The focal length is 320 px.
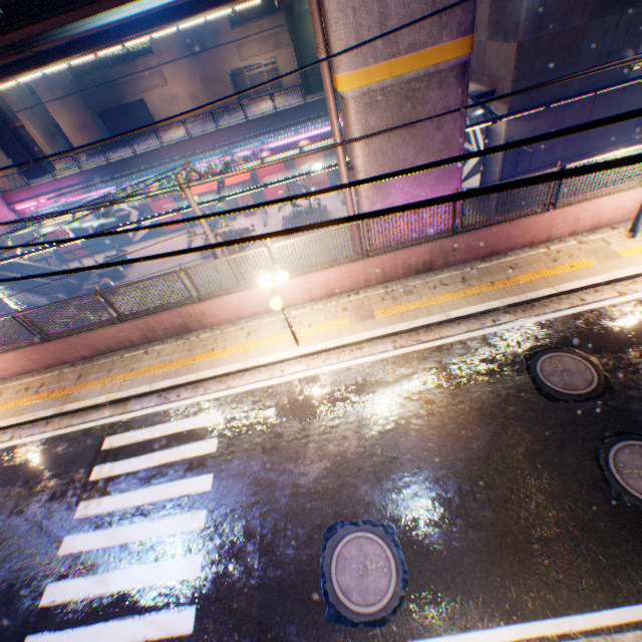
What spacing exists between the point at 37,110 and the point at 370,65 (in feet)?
187

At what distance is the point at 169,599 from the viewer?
5.56 m

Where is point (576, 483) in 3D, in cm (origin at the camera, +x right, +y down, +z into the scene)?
(428, 272, 539)

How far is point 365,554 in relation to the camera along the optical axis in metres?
5.37

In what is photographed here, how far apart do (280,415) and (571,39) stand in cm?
2162

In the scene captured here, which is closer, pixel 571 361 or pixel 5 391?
pixel 571 361

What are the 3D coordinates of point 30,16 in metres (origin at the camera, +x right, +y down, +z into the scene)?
(-8.30, -8.71, 9.18)

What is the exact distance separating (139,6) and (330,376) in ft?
55.1

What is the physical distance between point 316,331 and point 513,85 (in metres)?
17.3

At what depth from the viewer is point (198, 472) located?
7.09 meters

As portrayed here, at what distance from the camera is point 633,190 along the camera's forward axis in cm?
859

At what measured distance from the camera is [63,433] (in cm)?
880

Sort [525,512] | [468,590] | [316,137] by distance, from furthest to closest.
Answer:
[316,137] → [525,512] → [468,590]

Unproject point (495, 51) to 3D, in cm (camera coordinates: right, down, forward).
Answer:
(909, -1407, 1677)

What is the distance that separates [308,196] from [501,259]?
8795 mm

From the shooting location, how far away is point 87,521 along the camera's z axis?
6.89 metres

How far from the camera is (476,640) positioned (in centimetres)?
441

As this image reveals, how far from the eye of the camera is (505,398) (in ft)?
21.9

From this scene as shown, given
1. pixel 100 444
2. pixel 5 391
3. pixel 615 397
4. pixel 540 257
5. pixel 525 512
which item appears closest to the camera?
pixel 525 512

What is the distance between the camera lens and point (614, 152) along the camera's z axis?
774cm

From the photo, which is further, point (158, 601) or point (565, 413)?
point (565, 413)

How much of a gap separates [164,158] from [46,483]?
27.3m

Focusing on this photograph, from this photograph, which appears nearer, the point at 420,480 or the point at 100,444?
the point at 420,480
